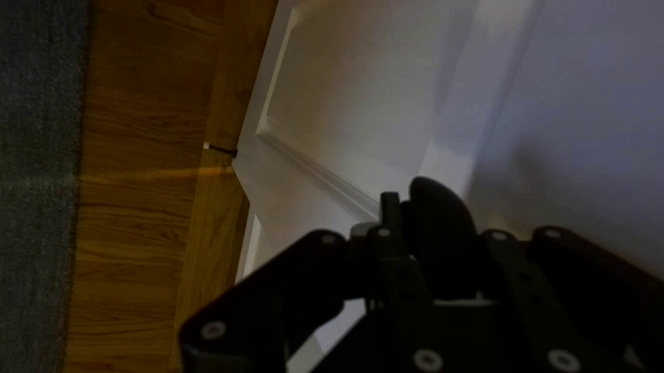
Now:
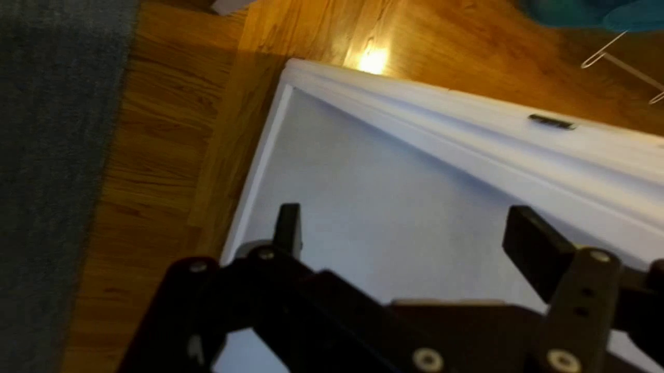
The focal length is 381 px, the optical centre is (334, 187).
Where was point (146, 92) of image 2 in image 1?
[101, 239]
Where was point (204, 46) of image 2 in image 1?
[161, 178]
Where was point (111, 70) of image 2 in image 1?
[58, 224]
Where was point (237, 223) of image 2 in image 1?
hidden
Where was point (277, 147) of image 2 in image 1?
hidden
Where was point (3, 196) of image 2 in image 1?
out of view
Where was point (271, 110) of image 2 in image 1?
[246, 230]
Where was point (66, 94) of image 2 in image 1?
[9, 259]
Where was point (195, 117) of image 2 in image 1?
[161, 253]
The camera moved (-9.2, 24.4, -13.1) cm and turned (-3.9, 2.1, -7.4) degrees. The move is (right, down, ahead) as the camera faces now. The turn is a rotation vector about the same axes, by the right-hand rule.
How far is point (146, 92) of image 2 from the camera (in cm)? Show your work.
In image 1: (101, 239)
Lens distortion: small
Without the rotation = (101, 239) rotated by (3.9, -2.1, 7.4) degrees = (79, 182)
Parallax in y = 182 - 92 = 90 px
Pixels from centre = 182 - 187 = -5 px
Depth = (focal length * move down - pixels from centre * move ahead) / parallax = (381 * 24.4 - (-5) * (-13.1)) / 90 = (9296.4 - 65.5) / 90 = 9230.9 / 90 = 102.6 cm
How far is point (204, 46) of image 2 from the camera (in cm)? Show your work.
In image 1: (161, 178)
Lens distortion: small
Without the rotation = (161, 178) rotated by (3.9, -2.1, 7.4) degrees = (147, 128)
Parallax in y = 128 - 46 = 82 px
Pixels from centre = 128 - 187 = -59 px
Depth = (focal length * move down - pixels from centre * move ahead) / parallax = (381 * 24.4 - (-59) * (-13.1)) / 82 = (9296.4 - 772.9) / 82 = 8523.5 / 82 = 103.9 cm
